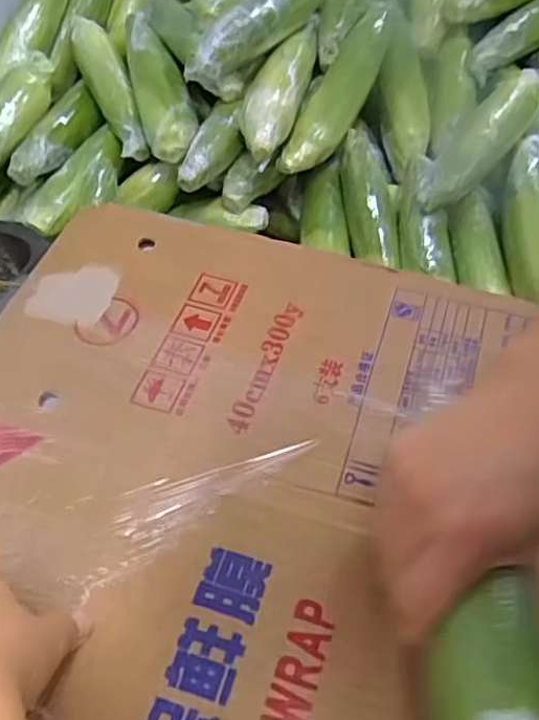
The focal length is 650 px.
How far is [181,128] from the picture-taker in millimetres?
770

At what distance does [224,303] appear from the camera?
0.468 meters

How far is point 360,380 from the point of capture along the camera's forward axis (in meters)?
0.422

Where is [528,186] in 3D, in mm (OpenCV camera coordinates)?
(284, -189, 710)

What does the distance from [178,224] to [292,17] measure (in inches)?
17.57

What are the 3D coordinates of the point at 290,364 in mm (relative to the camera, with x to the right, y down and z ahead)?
(14, 3, 435)

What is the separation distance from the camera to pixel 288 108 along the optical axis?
0.742m

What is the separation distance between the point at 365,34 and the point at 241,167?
229mm

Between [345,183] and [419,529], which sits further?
[345,183]

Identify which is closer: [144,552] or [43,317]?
[144,552]

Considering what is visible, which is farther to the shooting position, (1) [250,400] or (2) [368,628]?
(1) [250,400]

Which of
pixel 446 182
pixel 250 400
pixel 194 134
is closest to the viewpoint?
pixel 250 400

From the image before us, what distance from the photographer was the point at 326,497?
0.375 metres

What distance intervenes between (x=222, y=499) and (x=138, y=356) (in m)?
0.118

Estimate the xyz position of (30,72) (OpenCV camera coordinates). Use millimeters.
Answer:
(-301, -361, 854)

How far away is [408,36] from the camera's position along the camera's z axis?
0.818m

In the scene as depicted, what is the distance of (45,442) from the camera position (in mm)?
398

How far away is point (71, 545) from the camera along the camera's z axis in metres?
0.359

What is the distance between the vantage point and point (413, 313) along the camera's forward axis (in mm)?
458

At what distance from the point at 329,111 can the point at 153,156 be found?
0.219 m

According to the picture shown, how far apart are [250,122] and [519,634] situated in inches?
24.02

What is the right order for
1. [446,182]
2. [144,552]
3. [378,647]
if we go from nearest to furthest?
1. [378,647]
2. [144,552]
3. [446,182]

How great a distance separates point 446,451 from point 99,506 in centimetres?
19.9
